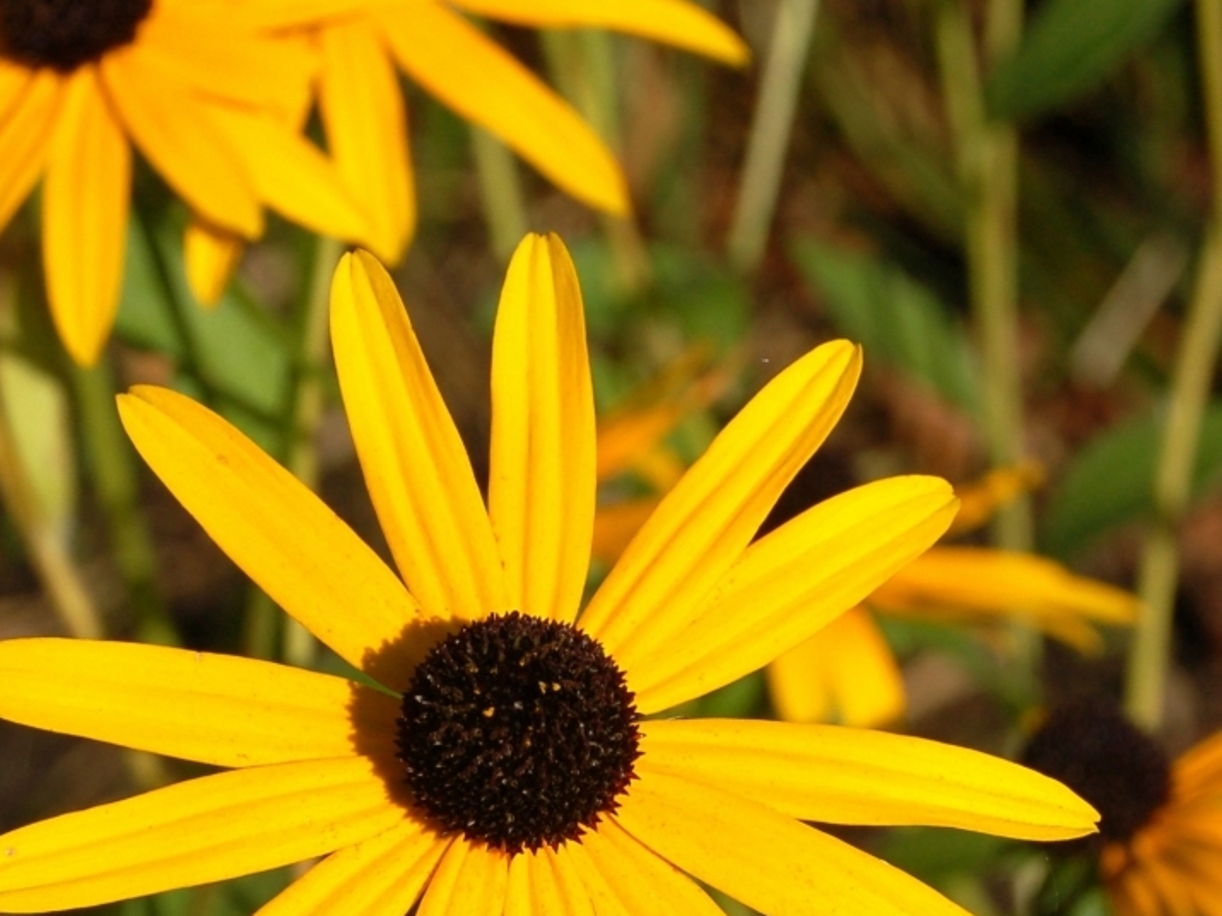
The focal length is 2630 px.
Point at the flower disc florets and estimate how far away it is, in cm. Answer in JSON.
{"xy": [518, 732], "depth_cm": 16.0}
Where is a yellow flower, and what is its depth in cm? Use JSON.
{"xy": [517, 793], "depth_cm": 15.8}
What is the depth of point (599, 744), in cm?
15.9
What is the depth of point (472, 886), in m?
0.157
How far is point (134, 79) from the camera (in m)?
0.188
